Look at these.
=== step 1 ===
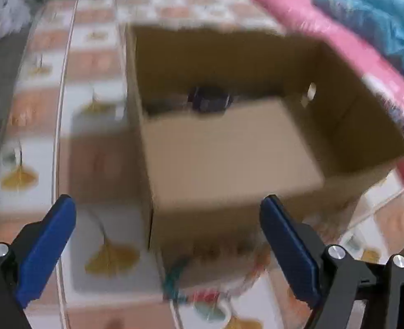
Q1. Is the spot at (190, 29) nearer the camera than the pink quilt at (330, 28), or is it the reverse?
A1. spot at (190, 29)

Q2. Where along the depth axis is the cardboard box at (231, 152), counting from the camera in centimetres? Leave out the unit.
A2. 31.2

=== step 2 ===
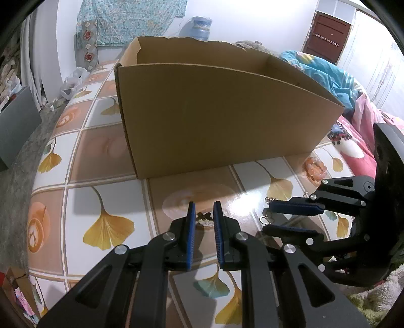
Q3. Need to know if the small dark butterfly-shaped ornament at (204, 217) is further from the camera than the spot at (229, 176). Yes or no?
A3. No.

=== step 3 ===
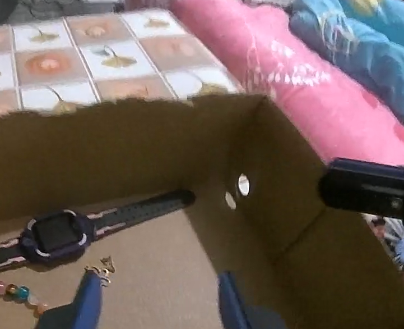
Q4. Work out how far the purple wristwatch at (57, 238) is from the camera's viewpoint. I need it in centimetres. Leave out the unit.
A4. 24.2

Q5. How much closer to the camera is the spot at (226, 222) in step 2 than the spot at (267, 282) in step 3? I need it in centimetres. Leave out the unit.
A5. 20.1

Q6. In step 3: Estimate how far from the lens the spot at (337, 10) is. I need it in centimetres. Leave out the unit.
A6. 71.2

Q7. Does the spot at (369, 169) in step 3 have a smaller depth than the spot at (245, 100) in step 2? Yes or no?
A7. No.

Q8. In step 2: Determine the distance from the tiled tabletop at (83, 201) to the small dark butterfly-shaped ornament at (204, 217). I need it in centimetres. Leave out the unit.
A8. 12.5

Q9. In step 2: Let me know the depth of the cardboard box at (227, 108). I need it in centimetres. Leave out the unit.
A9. 10.8

